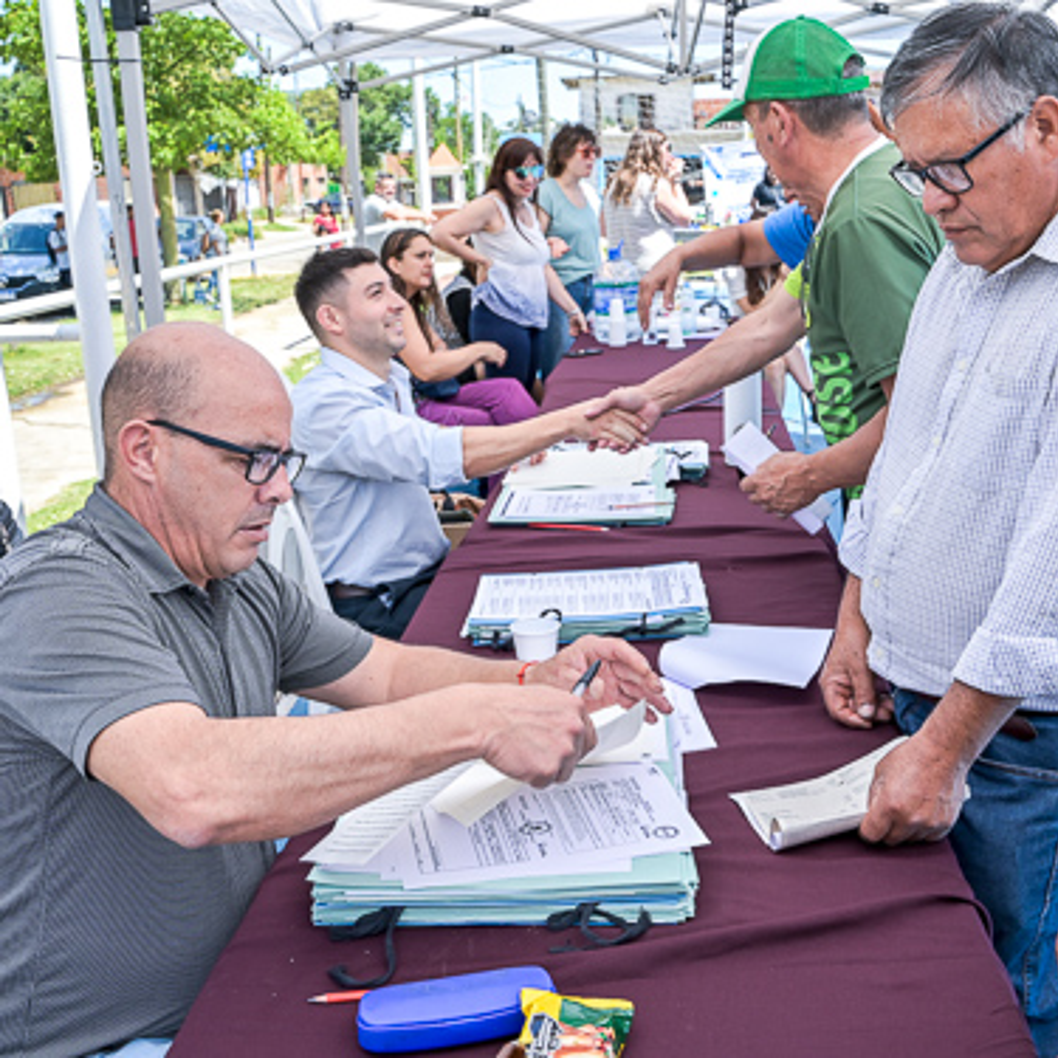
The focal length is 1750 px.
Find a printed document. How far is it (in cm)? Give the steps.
Pixel: (554, 830)
Opposite edges: (399, 864), (684, 805)
Span in pixels = sqrt((684 - 399)^2 + (864 - 805)^2) = 291 px
Real span ≈ 25.4 cm
Distance from the camera = focal length * real span / span in pixels = 1750 * 25.4 / 291 = 152.7 cm
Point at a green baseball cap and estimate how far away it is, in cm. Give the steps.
Pixel: (797, 66)
Opposite edges: (706, 122), (850, 46)
Span in pixels = sqrt((850 - 706)^2 + (122 - 46)^2) = 163 px
Real span ≈ 20.2 cm
Distance from the camera = focal length * real span / span in pixels = 1750 * 20.2 / 163 = 216.9 cm
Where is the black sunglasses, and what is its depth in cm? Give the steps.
Pixel: (252, 455)
Opposite edges: (148, 421), (297, 472)
Span in pixels = sqrt((297 - 148)^2 + (472 - 421)^2) = 157 px
Real span ≈ 15.0 cm
Distance from the camera = focal length * real span / span in pixels = 1750 * 15.0 / 157 = 167.2 cm
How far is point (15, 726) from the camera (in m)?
1.496
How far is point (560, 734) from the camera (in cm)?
153.5
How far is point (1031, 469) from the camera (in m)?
1.651
